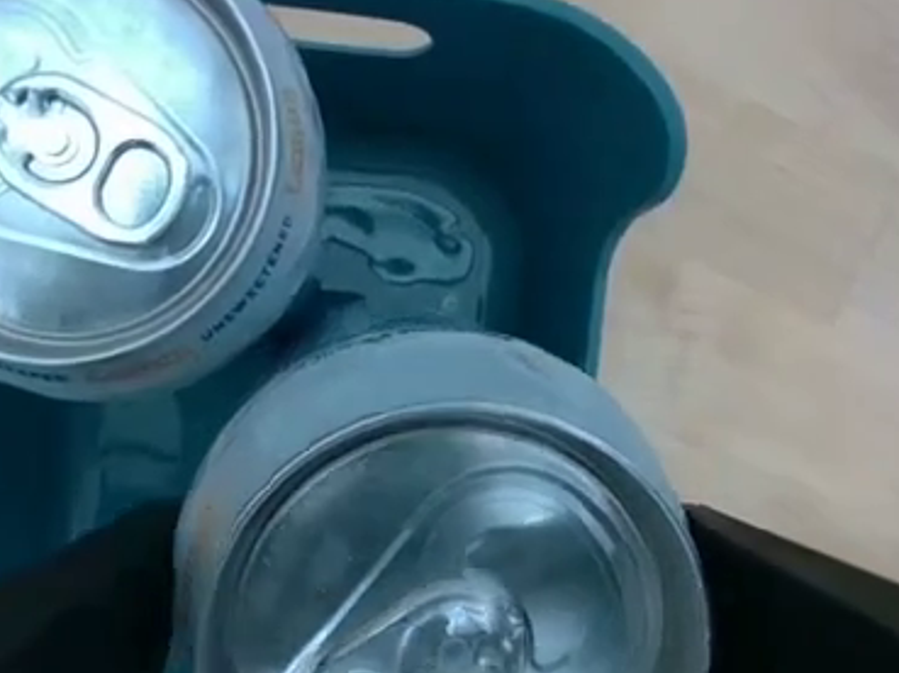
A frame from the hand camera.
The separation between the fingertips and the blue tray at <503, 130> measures 10.5 centimeters.
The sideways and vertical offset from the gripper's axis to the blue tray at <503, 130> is 2.4 centimeters to the right and 4.8 centimeters up.
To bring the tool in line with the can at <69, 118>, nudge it left.
